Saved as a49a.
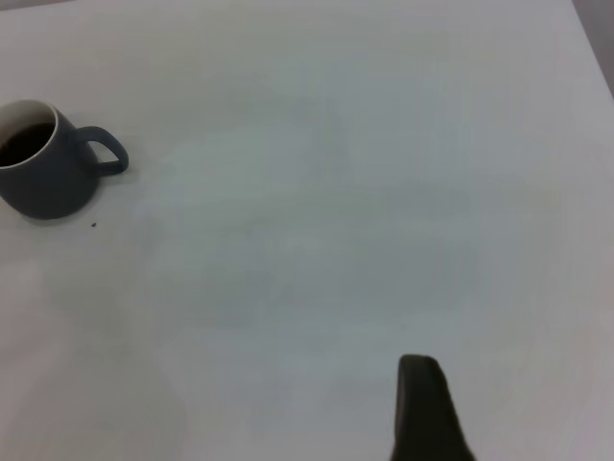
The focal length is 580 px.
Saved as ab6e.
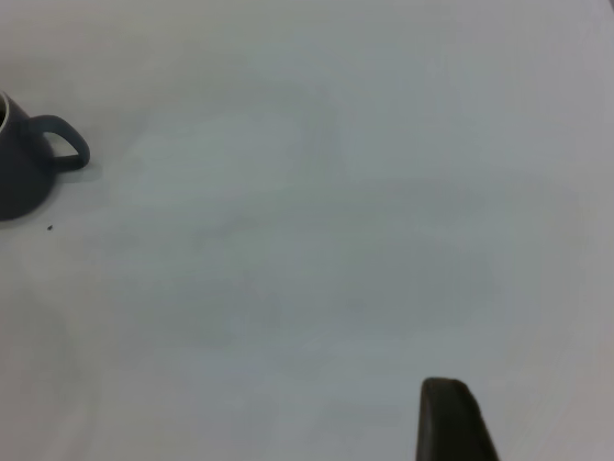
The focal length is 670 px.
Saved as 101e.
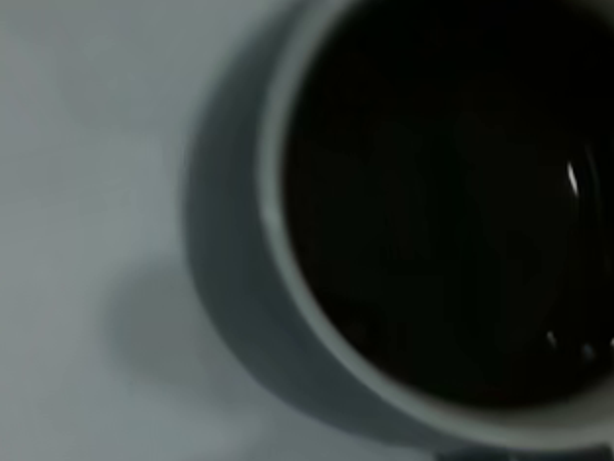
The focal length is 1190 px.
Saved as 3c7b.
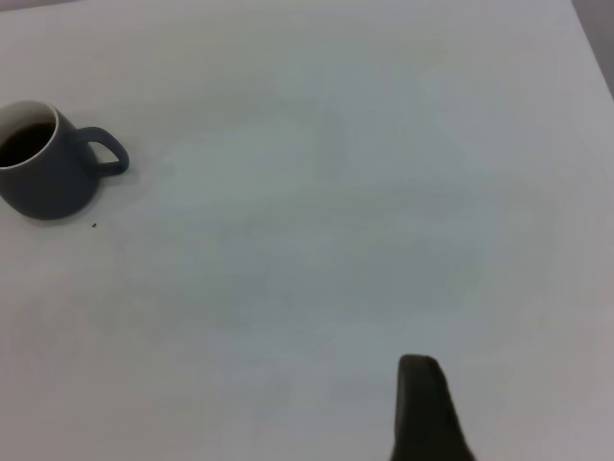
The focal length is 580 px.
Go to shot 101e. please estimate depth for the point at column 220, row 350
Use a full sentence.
The point at column 220, row 350 is at a depth of 25.5 centimeters.
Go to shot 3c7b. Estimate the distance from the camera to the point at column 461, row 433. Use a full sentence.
In camera coordinates, the point at column 461, row 433 has a depth of 44.2 centimeters.
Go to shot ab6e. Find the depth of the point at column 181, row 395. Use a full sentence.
From where the picture was taken, the point at column 181, row 395 is about 47.6 centimeters away.
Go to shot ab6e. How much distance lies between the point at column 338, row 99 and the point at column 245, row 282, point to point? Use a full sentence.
Between the point at column 338, row 99 and the point at column 245, row 282, the distance is 19.6 centimeters.
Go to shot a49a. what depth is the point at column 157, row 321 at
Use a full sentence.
From where the picture was taken, the point at column 157, row 321 is about 50.4 centimeters away.
